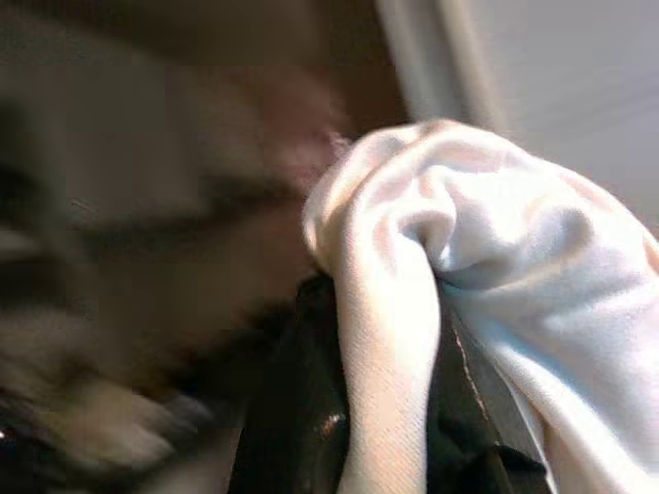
camera range to point 544,384 = 0.08 meters
point 601,380 z-depth = 0.08 meters
point 607,333 to point 642,260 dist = 0.02 meters
depth reading for point 607,333 = 0.08 meters
point 618,310 range from camera = 0.08 meters
point 642,260 depth estimate = 0.09 meters
further back: point 510,360 or point 371,304 = Point 510,360
